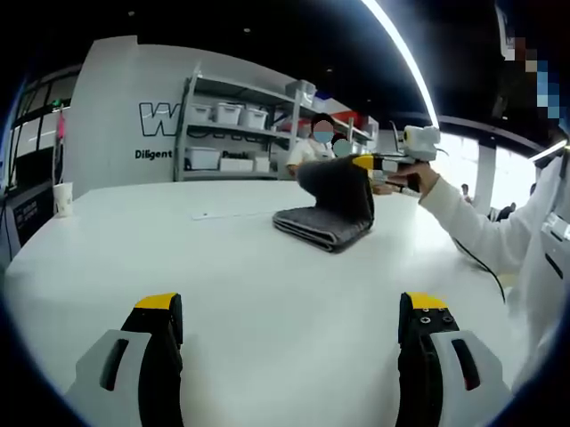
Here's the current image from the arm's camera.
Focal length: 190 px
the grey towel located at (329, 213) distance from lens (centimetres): 41.9
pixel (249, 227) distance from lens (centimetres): 37.7
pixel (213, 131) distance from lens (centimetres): 241.1
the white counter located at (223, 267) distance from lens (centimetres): 22.4
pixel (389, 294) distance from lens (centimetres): 19.5
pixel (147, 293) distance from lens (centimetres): 14.2
